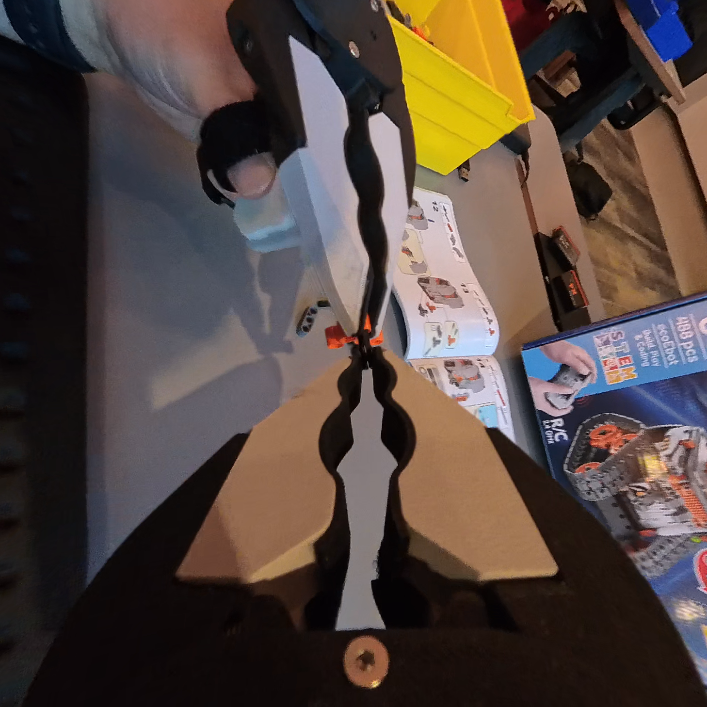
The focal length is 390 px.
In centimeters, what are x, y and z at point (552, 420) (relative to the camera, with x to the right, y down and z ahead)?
(19.7, 6.8, 37.2)

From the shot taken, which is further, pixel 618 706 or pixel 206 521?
pixel 206 521

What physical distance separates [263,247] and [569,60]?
12.001 feet

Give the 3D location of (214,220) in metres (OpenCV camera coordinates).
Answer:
(-0.090, -0.085, 0.271)

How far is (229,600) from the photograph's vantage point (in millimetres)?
59

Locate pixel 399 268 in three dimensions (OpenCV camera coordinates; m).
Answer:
(0.042, -0.073, 0.354)

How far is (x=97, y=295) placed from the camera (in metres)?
0.217

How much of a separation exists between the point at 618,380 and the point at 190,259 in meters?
0.368

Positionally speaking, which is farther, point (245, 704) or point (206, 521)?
point (206, 521)

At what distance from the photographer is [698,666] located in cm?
28.4

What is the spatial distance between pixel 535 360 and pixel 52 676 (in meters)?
0.408

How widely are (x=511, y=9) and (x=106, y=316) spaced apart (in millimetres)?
3039

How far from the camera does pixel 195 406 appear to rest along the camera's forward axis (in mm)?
224

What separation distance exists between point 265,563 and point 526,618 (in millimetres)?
42

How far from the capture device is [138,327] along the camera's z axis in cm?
22.3

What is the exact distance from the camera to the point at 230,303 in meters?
0.258

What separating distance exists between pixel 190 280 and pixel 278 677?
0.776 feet

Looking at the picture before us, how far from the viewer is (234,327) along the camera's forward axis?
255 mm

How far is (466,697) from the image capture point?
0.042 metres

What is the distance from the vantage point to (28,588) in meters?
0.148
